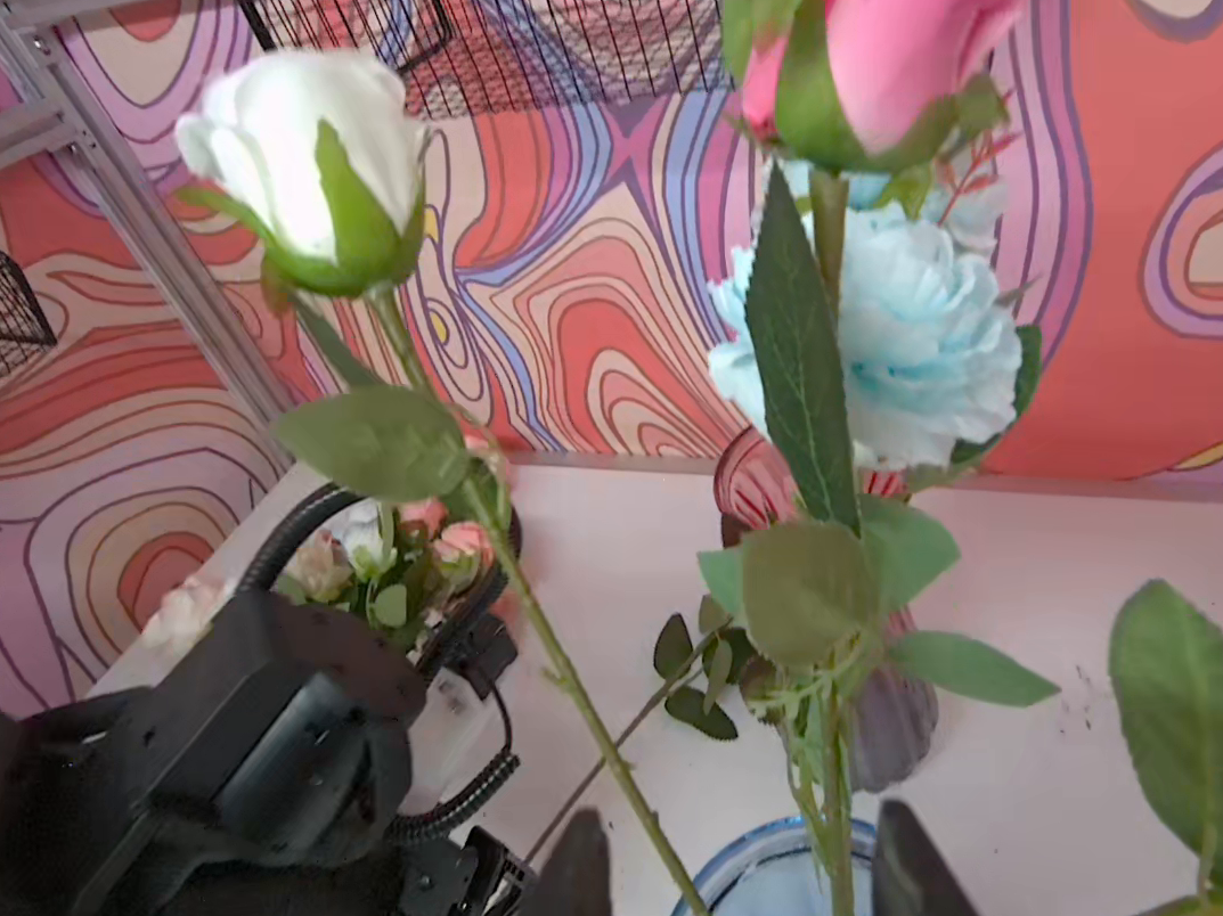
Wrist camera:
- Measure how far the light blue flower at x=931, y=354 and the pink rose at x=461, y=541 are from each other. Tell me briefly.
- Around 52.8cm, point to point.
